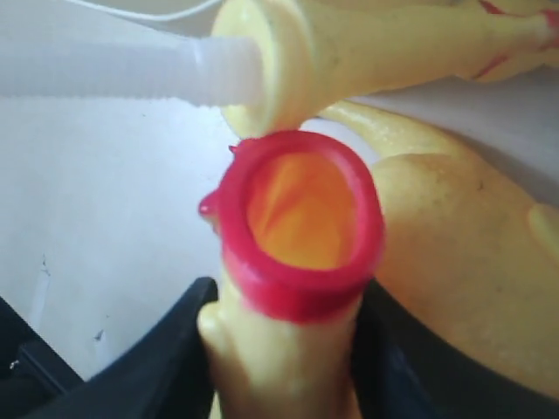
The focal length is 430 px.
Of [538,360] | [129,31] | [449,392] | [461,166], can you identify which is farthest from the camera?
[129,31]

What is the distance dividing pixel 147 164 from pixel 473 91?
24.6 cm

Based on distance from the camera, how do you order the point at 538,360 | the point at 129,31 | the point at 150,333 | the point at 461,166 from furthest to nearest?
the point at 129,31 → the point at 461,166 → the point at 538,360 → the point at 150,333

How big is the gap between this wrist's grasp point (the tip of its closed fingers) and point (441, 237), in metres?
0.069

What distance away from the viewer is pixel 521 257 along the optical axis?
0.152 meters

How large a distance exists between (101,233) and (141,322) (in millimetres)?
89

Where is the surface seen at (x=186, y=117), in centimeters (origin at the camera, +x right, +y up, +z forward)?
(-7.0, 5.6, 32.7)

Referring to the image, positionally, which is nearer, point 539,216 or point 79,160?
point 539,216

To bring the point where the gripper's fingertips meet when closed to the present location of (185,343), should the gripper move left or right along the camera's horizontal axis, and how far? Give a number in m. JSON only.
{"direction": "left", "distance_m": 0.020}

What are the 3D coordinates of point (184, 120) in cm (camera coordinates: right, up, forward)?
(-7.1, 5.4, 32.8)

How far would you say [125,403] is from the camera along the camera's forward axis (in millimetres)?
64

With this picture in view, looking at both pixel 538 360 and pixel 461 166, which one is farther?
pixel 461 166

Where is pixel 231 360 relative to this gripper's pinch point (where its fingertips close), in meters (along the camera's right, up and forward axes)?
(-0.011, 0.002, -0.038)

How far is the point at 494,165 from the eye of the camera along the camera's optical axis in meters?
0.209

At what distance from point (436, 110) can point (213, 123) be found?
15.6cm

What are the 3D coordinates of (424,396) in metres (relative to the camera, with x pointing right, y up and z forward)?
(0.021, -0.030, 0.063)

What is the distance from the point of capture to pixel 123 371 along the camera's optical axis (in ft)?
0.244

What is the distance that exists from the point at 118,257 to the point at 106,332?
0.066 m

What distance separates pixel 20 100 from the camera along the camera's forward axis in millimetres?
470

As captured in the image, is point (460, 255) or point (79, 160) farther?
point (79, 160)

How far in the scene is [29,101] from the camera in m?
0.459

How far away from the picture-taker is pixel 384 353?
8.3cm

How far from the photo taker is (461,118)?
0.715 ft

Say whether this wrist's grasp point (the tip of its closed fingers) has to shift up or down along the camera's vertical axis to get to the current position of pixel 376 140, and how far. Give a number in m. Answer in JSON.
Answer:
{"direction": "up", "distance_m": 0.059}

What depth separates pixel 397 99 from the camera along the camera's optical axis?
23.6 centimetres

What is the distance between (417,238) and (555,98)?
4.06 inches

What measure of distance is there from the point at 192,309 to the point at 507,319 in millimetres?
111
